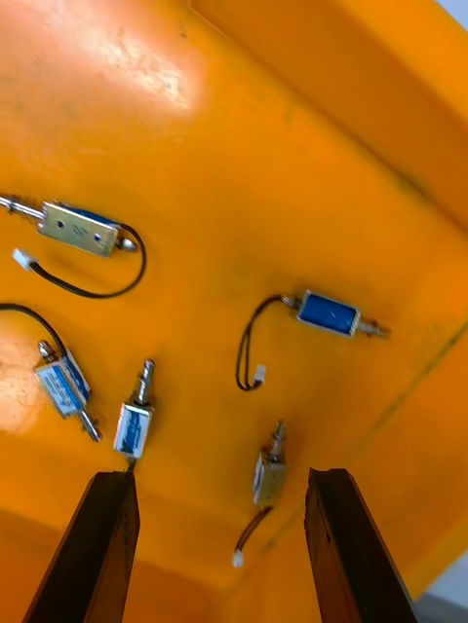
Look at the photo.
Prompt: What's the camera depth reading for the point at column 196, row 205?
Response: Its depth is about 6.8 inches.

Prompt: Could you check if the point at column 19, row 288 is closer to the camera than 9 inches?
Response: yes

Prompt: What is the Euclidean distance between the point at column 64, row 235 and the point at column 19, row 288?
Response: Close to 1.6 inches.

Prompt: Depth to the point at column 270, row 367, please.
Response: It's about 8.0 inches away.

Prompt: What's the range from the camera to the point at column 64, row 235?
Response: Maybe 6.2 inches.

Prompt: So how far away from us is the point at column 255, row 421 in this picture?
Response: About 8.4 inches.

